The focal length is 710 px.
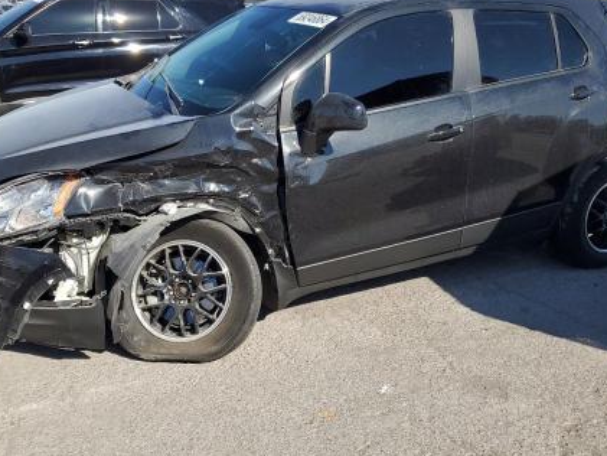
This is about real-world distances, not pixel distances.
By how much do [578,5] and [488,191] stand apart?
156 cm

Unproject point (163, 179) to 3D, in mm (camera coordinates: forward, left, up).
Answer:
(3448, 683, 236)

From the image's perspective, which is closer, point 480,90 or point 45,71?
point 480,90

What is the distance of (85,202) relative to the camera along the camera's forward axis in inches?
130

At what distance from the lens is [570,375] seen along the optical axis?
3627 millimetres

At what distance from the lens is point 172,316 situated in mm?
3584

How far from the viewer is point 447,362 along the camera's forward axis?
12.2ft

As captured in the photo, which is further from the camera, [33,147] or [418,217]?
[418,217]

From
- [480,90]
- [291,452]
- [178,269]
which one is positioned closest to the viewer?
[291,452]

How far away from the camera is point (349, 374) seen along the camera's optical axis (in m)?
3.59

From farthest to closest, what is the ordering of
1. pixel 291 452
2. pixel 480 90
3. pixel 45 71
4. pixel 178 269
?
pixel 45 71 → pixel 480 90 → pixel 178 269 → pixel 291 452

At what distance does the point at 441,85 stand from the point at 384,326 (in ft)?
4.66

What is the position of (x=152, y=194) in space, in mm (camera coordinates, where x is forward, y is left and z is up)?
(3417, 733, 164)

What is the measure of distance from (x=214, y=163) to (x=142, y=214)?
0.43 metres

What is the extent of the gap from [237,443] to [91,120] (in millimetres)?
1874

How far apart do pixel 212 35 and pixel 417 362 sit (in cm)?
253

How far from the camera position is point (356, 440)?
3.07 metres

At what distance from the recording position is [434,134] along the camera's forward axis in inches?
158

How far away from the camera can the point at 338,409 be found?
330 centimetres

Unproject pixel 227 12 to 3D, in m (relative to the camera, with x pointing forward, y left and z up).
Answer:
(9.39, 1.03, 2.90)

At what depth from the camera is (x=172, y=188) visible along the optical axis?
11.3ft

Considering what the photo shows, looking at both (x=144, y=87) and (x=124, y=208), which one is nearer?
(x=124, y=208)

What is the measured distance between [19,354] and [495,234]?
285cm
